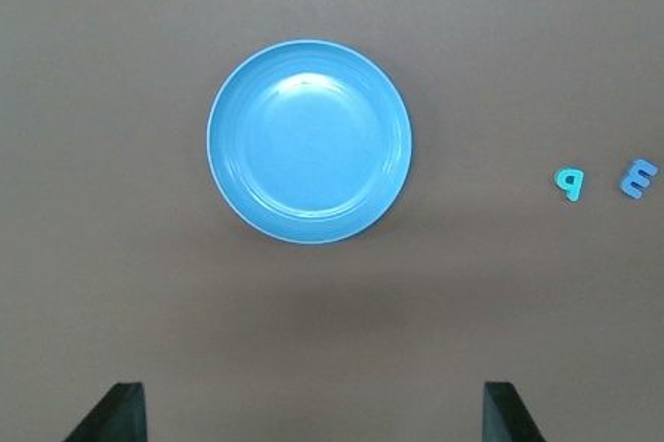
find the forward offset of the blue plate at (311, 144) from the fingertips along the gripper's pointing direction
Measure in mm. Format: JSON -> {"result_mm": 414}
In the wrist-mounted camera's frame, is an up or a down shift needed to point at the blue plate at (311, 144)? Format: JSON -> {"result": "up"}
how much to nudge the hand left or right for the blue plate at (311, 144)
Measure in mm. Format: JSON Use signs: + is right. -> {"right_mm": -31}
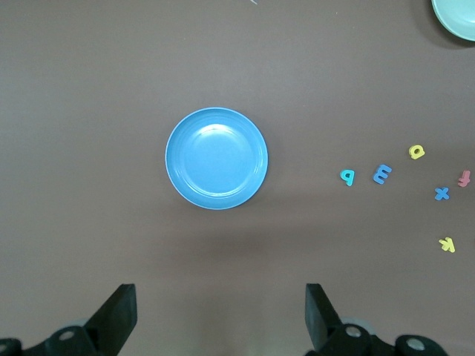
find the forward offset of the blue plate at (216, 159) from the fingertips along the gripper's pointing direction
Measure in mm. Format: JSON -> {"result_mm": 416}
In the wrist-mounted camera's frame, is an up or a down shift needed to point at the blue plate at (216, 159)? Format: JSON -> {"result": "up"}
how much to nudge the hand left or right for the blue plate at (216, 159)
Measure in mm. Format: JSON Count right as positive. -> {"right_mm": -37}
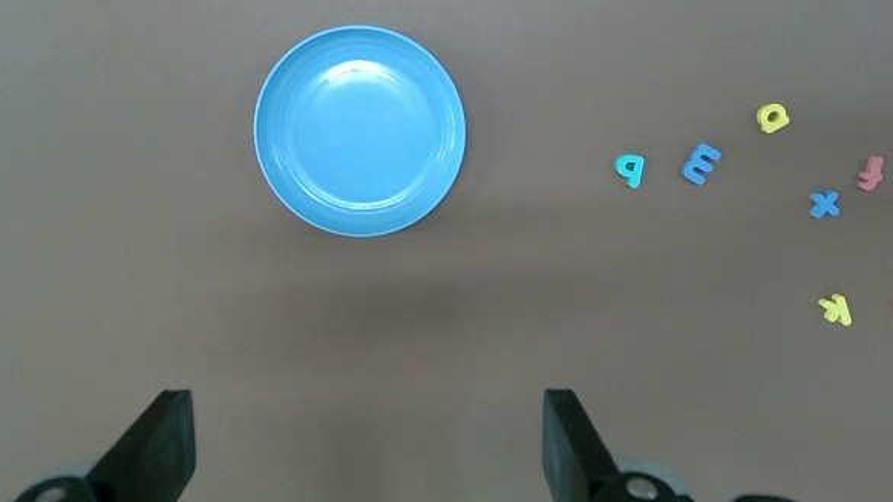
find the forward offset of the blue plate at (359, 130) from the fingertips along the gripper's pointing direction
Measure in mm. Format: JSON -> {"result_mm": 416}
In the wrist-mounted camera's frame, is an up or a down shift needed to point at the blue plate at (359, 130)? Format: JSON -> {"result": "up"}
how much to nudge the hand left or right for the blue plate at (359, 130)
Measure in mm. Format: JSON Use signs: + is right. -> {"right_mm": -37}
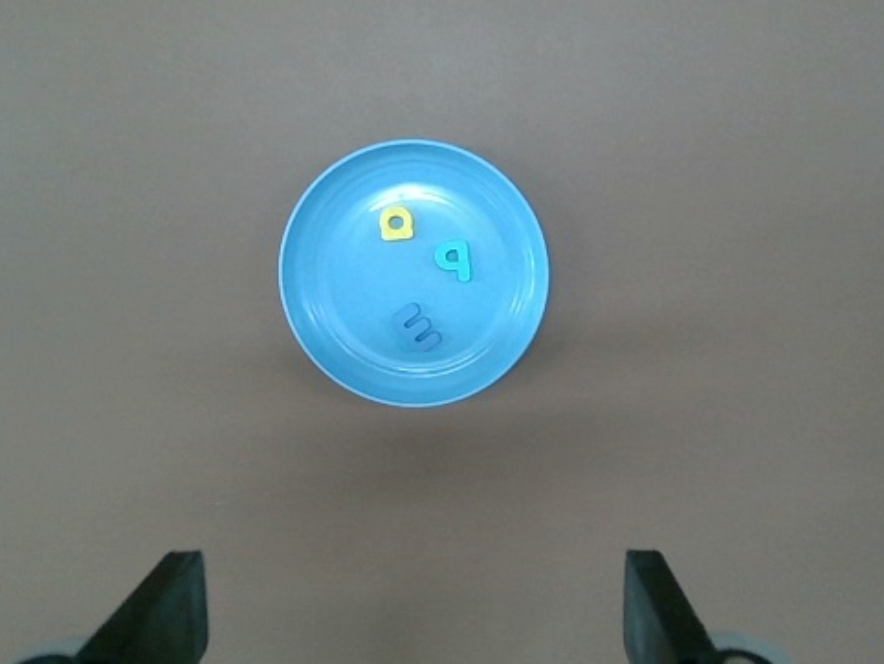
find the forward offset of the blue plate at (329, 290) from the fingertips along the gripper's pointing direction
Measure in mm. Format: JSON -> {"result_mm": 378}
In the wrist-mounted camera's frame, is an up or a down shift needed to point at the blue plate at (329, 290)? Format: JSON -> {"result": "up"}
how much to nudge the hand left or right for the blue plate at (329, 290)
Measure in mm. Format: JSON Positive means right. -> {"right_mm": -91}
